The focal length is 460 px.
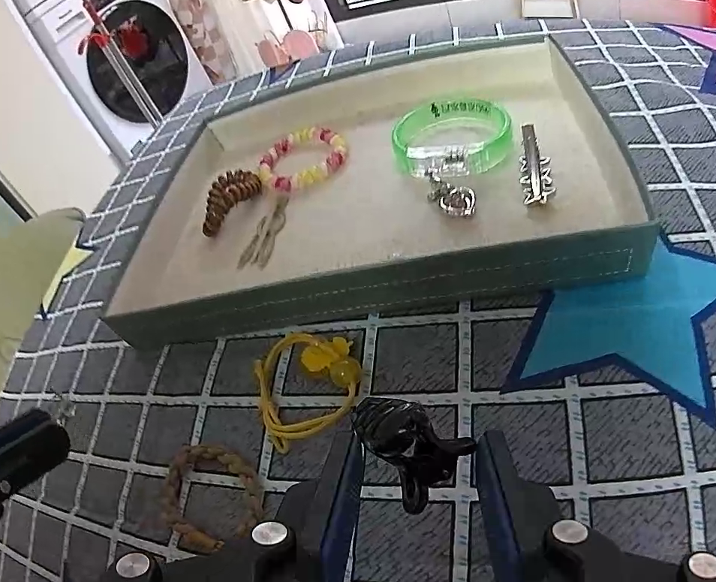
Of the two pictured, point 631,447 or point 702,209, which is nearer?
point 631,447

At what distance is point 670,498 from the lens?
0.12 metres

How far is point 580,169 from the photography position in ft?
0.77

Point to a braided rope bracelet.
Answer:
(212, 494)

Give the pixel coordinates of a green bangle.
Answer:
(452, 134)

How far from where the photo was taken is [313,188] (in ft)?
0.97

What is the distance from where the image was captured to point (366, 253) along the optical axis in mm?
243

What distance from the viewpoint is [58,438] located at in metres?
0.16

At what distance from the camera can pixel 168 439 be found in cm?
21.6

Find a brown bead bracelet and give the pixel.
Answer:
(230, 197)

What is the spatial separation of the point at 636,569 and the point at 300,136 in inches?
13.19

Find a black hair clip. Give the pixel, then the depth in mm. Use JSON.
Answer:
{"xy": [403, 434], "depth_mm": 123}

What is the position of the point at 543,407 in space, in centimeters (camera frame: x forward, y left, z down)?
(16.4, -7.1, 4.5)

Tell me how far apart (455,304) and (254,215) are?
15.7 centimetres

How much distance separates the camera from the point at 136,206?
0.40 metres

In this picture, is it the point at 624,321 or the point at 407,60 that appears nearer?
the point at 624,321

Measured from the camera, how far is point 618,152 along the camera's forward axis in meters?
0.20

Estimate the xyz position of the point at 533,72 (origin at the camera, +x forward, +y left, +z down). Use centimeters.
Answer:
(29.9, -12.5, -16.6)

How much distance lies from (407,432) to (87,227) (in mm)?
427

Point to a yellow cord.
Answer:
[309, 381]

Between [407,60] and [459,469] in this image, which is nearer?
[459,469]

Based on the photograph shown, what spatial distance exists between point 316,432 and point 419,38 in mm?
398

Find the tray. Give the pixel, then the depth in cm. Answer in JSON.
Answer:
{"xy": [384, 287], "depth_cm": 20.1}
